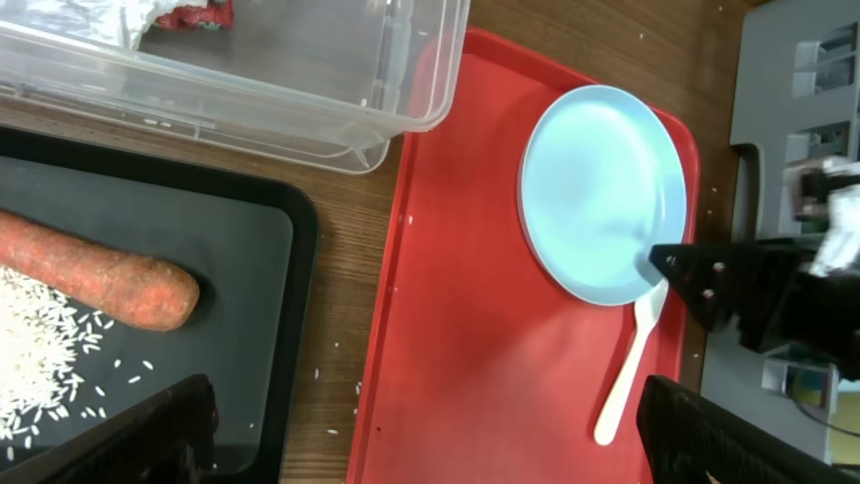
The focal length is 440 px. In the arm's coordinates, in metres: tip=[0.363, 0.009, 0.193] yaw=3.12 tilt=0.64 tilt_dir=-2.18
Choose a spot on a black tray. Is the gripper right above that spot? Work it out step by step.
Black tray: pixel (242, 296)
Where the gripper would land: (307, 310)
Offset right in the image ~ -0.040 m
Offset up in the image ~ 0.009 m
Image right, in the arm's axes = (cos(yaw), sin(yaw)) = (cos(3.12), sin(3.12)) = (-1.000, 0.022)
Image up, in the arm's axes = (-sin(yaw), cos(yaw)) = (-0.022, -1.000)
Move = offset right * image right + offset up * image up = -0.040 * (-1.000, 0.022) + 0.009 * (-0.022, -1.000) = (0.040, -0.010) m
Target = tip + move = (0.363, 0.009) + (0.040, -0.010) = (0.403, -0.001) m
Length of the move = sqrt(0.040**2 + (-0.010)**2) = 0.041 m
Lined up (within 0.02 m)? 0.041 >= 0.02, so no
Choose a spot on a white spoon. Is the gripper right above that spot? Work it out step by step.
White spoon: pixel (629, 363)
Where the gripper would land: (307, 310)
Offset right in the image ~ 0.276 m
Offset up in the image ~ -0.053 m
Image right, in the arm's axes = (cos(yaw), sin(yaw)) = (cos(3.12), sin(3.12)) = (-1.000, 0.022)
Image up, in the arm's axes = (-sin(yaw), cos(yaw)) = (-0.022, -1.000)
Move = offset right * image right + offset up * image up = 0.276 * (-1.000, 0.022) + (-0.053) * (-0.022, -1.000) = (-0.275, 0.059) m
Target = tip + move = (0.363, 0.009) + (-0.275, 0.059) = (0.088, 0.068) m
Length of the move = sqrt((-0.275)**2 + 0.059**2) = 0.281 m
Lined up (within 0.02 m)? 0.281 >= 0.02, so no
